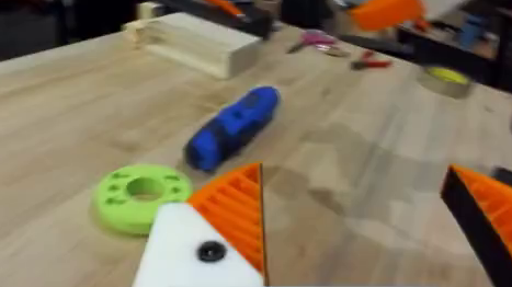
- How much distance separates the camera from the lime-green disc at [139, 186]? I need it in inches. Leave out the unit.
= 15.6
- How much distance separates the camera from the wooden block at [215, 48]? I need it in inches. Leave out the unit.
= 26.7
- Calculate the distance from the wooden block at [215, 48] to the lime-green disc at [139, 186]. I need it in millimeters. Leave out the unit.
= 351
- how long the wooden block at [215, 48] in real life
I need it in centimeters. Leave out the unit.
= 21.2
